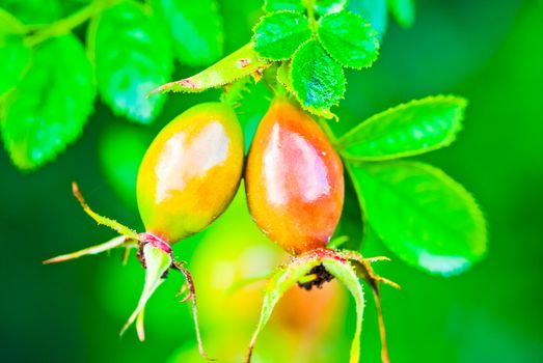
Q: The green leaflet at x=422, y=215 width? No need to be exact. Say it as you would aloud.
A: thirteen millimetres
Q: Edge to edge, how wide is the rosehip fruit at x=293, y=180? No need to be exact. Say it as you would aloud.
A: twelve millimetres
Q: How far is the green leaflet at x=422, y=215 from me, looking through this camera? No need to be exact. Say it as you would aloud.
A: one hundred sixty-four millimetres
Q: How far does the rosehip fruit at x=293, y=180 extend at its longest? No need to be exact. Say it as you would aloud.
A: nineteen millimetres
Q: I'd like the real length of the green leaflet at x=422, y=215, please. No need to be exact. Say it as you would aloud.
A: twenty-three millimetres
